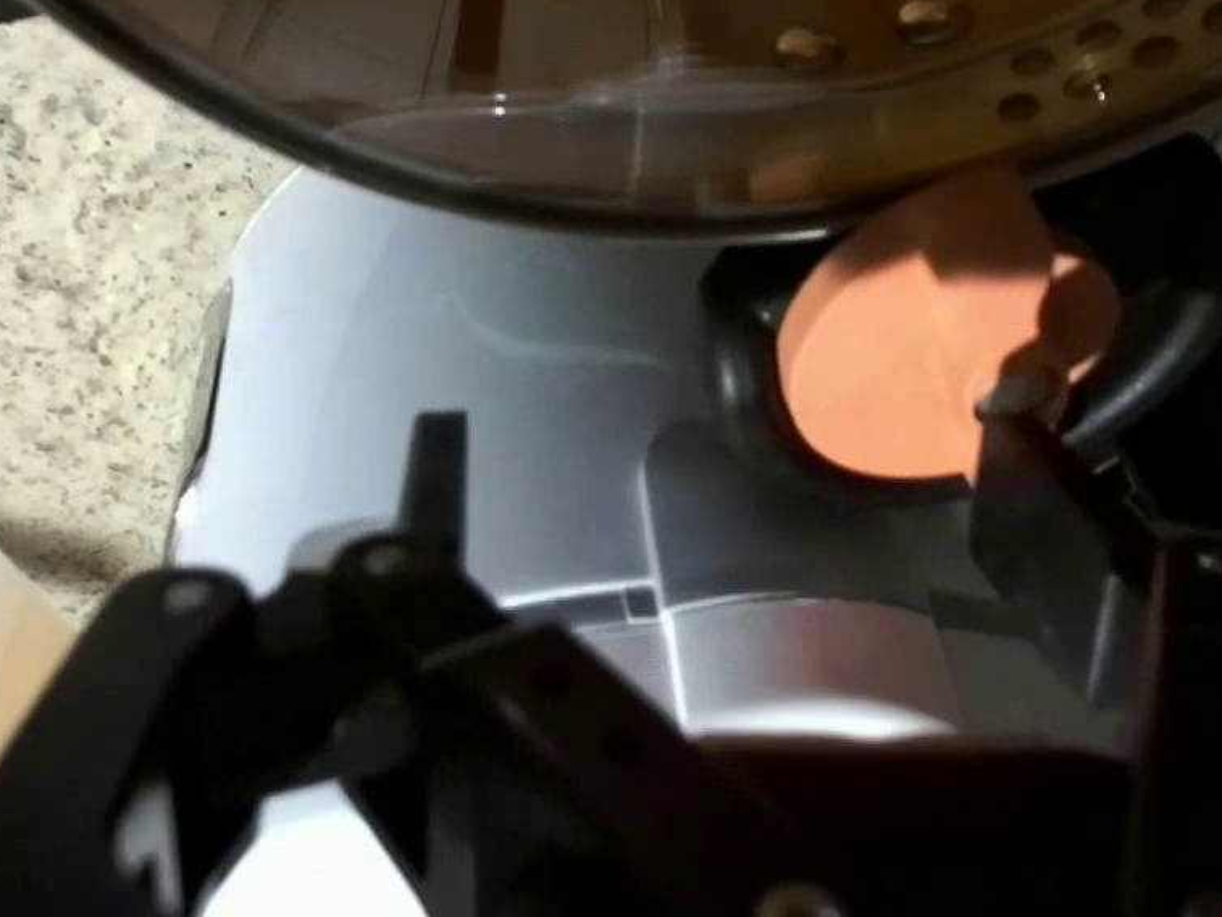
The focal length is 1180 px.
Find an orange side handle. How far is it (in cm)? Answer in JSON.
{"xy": [888, 375], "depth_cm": 17.7}
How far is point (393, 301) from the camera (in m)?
0.298
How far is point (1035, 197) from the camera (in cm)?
16.9
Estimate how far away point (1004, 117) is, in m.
0.164
